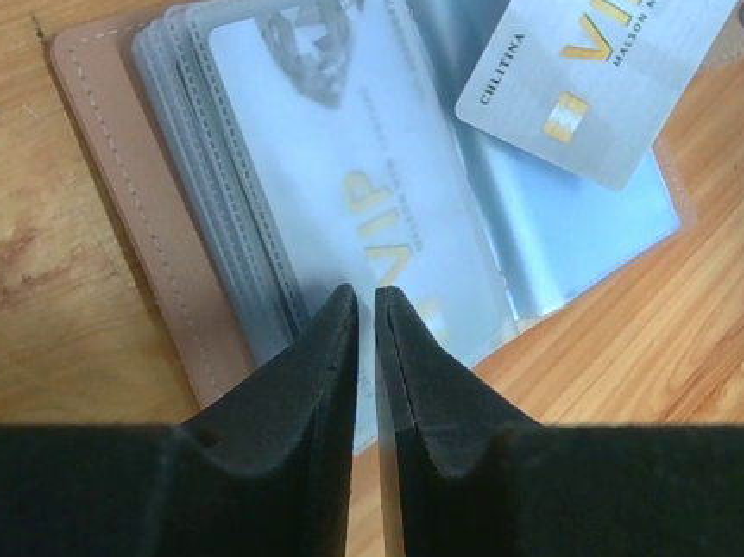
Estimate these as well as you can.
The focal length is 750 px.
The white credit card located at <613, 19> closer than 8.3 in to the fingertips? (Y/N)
Y.
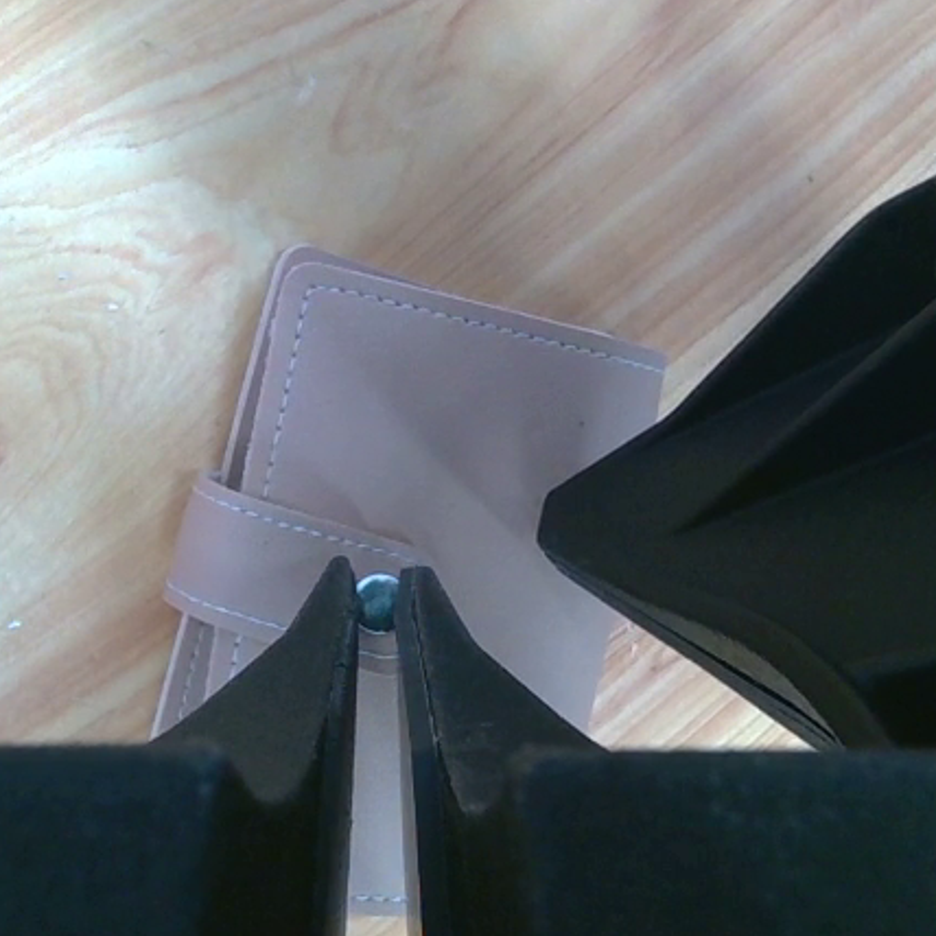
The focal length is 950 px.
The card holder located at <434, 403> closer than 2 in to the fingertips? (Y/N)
Y.
